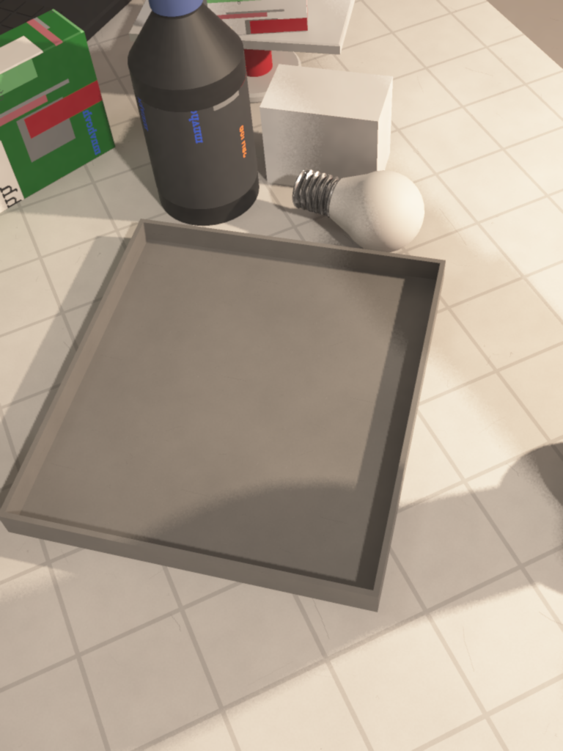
Query: Quick one: point (x=355, y=574) nearer the lens than the block located at (x=325, y=122)? Answer in JSON.
Result: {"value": true}
Query: Between the bulb located at (x=365, y=206) and point (x=298, y=56), what's the distance (centimetres)? Answer in JSON.
Result: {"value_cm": 22.0}
Query: With point (x=41, y=674) as zero, what's the depth of point (x=238, y=349) (centimetres)? Answer in JSON.
Result: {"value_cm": 10.1}
Query: Find which of the bulb located at (x=365, y=206) and point (x=298, y=56) lies farther from the camera. Answer in JSON.
Result: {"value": "point (x=298, y=56)"}
